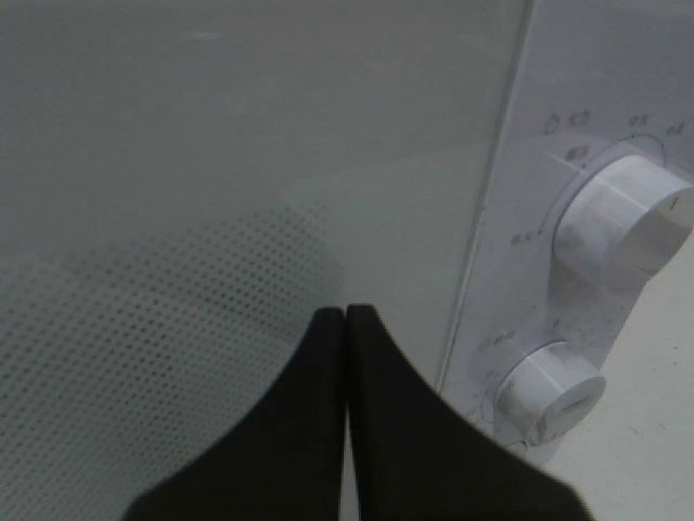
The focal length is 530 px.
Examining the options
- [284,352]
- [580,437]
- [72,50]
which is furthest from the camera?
[580,437]

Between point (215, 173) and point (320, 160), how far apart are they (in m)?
0.024

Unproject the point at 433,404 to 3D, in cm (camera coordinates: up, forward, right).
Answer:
(-2.5, 8.0, 1.3)

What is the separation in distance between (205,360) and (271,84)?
67 mm

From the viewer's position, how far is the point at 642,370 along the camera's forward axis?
0.335 m

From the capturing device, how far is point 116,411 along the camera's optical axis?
12.3cm

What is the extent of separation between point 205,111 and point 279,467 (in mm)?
66

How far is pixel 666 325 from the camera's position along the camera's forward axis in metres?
0.367

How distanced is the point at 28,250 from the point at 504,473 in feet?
0.287

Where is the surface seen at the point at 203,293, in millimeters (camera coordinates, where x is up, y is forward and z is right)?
(-13, 120, -32)

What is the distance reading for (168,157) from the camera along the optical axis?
0.102 metres

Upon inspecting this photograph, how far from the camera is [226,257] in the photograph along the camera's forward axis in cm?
11.8

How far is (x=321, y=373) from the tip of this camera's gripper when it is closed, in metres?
0.033

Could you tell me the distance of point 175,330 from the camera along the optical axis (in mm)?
121

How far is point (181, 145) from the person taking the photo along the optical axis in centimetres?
10.2

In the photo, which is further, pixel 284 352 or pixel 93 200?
pixel 284 352

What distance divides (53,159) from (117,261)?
0.077ft

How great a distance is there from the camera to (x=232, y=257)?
11.9 centimetres

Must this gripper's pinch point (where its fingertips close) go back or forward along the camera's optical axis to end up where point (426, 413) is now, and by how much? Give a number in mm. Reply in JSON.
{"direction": "back", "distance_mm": 44}

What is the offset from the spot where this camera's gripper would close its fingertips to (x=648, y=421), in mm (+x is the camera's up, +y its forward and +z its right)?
(-73, 185, 172)

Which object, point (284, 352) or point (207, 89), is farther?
point (284, 352)

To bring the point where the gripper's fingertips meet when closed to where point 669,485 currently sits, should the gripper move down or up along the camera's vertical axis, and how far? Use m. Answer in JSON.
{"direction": "down", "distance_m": 0.095}

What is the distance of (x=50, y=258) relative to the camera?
3.96 inches

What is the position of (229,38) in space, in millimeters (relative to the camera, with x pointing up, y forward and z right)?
(36, 97, -21)

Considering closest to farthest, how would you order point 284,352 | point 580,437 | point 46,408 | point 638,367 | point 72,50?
point 72,50, point 46,408, point 284,352, point 580,437, point 638,367

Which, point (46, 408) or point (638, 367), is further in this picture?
point (638, 367)
